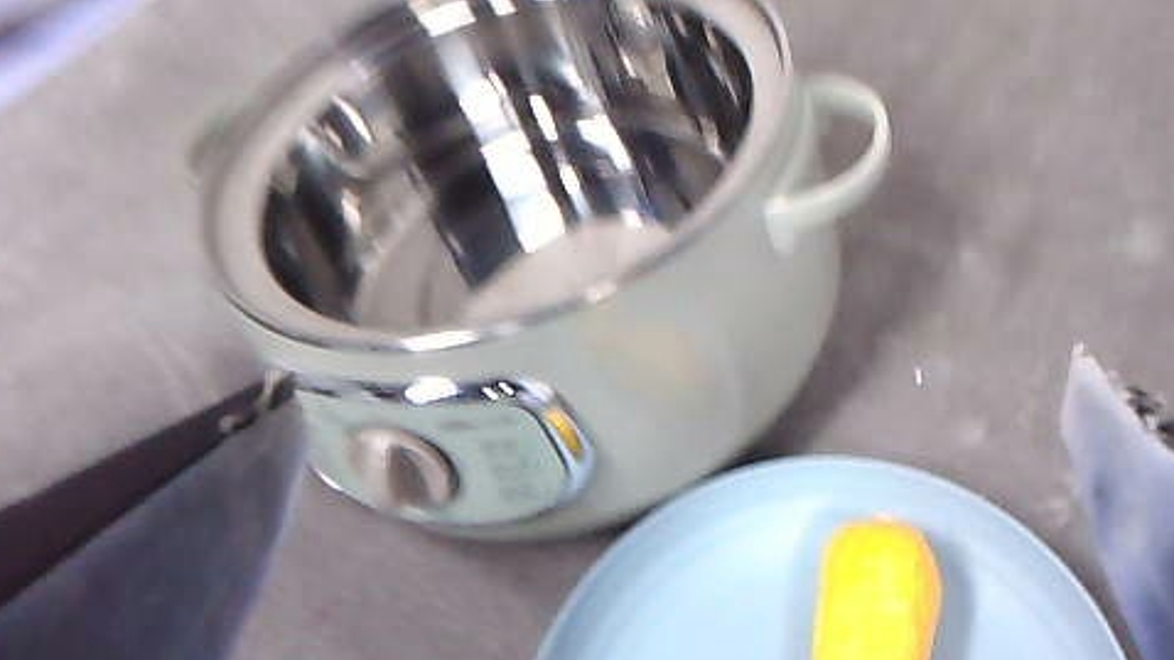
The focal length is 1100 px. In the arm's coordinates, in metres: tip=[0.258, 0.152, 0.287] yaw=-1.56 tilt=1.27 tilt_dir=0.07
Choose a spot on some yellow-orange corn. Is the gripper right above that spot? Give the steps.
Yellow-orange corn: pixel (880, 592)
Where the gripper would land: below the image
Offset right in the image ≈ 0.022 m
Offset up in the image ≈ 0.114 m
Image right, in the arm's axes = (cos(yaw), sin(yaw)) = (cos(-1.56), sin(-1.56)) = (0.011, -1.000)
Image up, in the arm's axes = (-sin(yaw), cos(yaw)) = (1.000, 0.011)
Move = offset right * image right + offset up * image up = 0.022 * (0.011, -1.000) + 0.114 * (1.000, 0.011) = (0.114, -0.021) m
Goal = tip + move = (0.258, 0.152) + (0.114, -0.021) = (0.372, 0.131) m
Distance to move = sqrt(0.114^2 + (-0.021)^2) = 0.116 m
Lined up (within 0.02 m)? 0.116 >= 0.02, so no
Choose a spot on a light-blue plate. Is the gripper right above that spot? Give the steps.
Light-blue plate: pixel (701, 597)
Where the gripper would land: below the image
Offset right in the image ≈ -0.043 m
Offset up in the image ≈ 0.135 m
Image right, in the arm's axes = (cos(yaw), sin(yaw)) = (cos(-1.56), sin(-1.56)) = (0.011, -1.000)
Image up, in the arm's axes = (-sin(yaw), cos(yaw)) = (1.000, 0.011)
Move = offset right * image right + offset up * image up = -0.043 * (0.011, -1.000) + 0.135 * (1.000, 0.011) = (0.135, 0.044) m
Goal = tip + move = (0.258, 0.152) + (0.135, 0.044) = (0.393, 0.196) m
Distance to move = sqrt(0.135^2 + 0.044^2) = 0.142 m
Lined up (within 0.02 m)? 0.142 >= 0.02, so no
